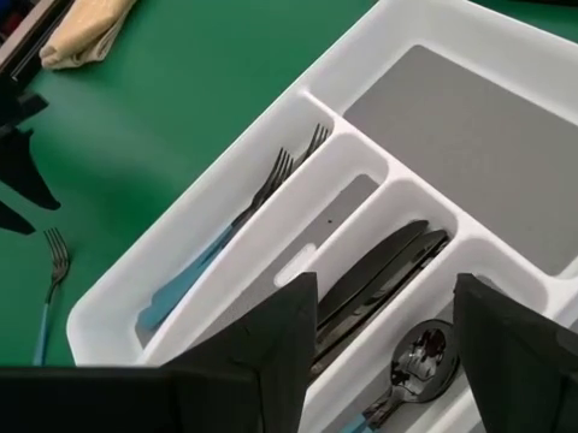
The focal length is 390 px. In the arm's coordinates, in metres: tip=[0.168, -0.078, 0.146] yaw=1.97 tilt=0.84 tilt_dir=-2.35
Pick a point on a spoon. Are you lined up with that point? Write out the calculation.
Spoon: at (425, 354)
Where the gripper would land if lowered straight down: (460, 338)
Error right in the image ~ -0.017 m
Error up in the image ~ -0.010 m
Image right, in the arm's axes = (cos(yaw), sin(yaw)) = (cos(1.97), sin(1.97)) = (-0.389, 0.921)
Image up, in the arm's axes = (-sin(yaw), cos(yaw)) = (-0.921, -0.389)
Move = error right * image right + error up * image up = -0.017 * (-0.389, 0.921) + (-0.010) * (-0.921, -0.389) = (0.016, -0.012) m
Target = tip + move = (0.168, -0.078) + (0.016, -0.012) = (0.184, -0.090) m
Distance to move = sqrt(0.016**2 + (-0.012)**2) = 0.02000 m
Lined up (within 0.02 m)? 0.02000 >= 0.02, so no
